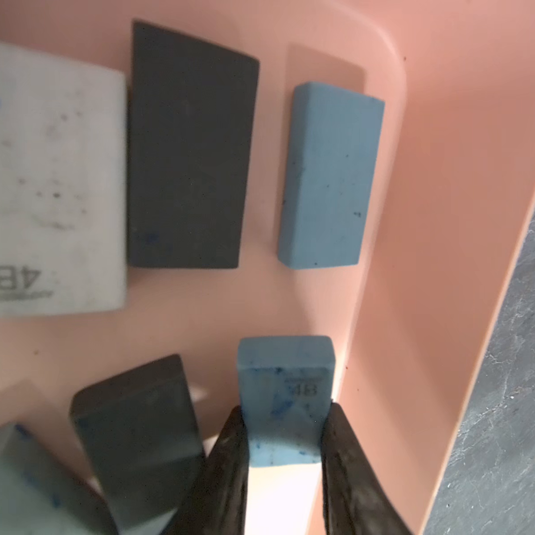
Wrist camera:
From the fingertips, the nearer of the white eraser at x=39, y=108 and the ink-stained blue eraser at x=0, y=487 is the ink-stained blue eraser.
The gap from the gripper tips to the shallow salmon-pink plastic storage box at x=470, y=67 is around eleven centimetres.
